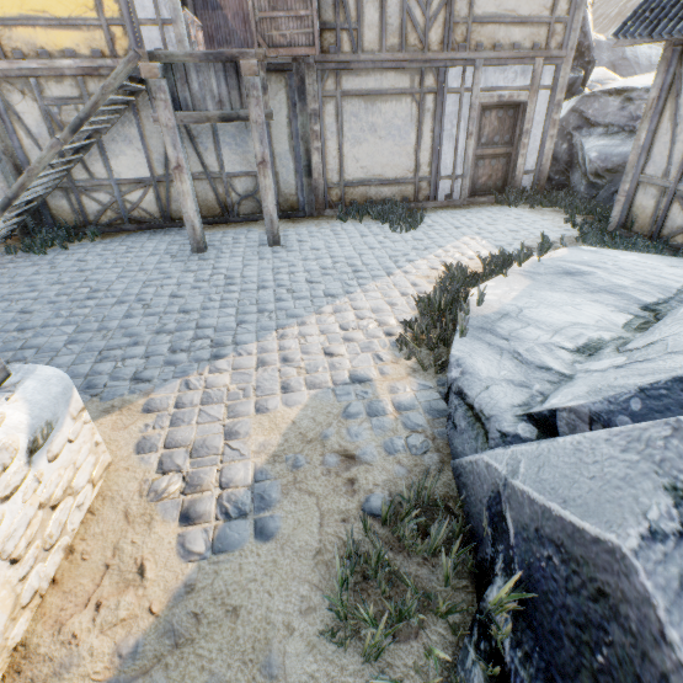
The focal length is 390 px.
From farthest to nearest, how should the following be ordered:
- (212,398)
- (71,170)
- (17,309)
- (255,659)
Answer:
(71,170), (17,309), (212,398), (255,659)

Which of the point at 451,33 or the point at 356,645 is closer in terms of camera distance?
the point at 356,645

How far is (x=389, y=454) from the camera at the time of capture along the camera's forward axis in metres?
3.16

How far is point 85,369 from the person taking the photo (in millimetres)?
4345

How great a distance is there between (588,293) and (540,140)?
21.4ft

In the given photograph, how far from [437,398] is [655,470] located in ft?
7.22

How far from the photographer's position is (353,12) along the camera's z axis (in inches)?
288

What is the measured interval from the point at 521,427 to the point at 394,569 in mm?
1184

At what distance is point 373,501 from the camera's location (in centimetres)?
281

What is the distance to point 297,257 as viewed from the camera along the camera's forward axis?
695 cm

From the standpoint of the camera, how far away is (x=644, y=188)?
6.50 m

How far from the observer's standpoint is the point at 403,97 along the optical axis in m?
8.20

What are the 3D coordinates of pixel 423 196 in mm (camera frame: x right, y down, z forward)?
(2004, -3516, 9385)

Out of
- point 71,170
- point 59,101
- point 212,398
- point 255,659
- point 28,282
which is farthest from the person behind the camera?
point 71,170

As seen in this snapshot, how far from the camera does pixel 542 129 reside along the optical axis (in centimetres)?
900

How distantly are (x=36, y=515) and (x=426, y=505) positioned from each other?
7.89 feet

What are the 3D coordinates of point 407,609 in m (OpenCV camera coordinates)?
(0.35, 1.39, 2.07)

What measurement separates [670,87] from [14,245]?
1165 centimetres

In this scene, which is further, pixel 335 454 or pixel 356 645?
pixel 335 454

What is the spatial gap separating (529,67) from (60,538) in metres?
10.9

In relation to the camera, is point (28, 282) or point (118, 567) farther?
point (28, 282)

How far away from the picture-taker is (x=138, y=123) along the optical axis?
767 cm

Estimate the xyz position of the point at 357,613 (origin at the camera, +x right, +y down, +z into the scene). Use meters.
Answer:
(0.09, 1.42, 2.08)
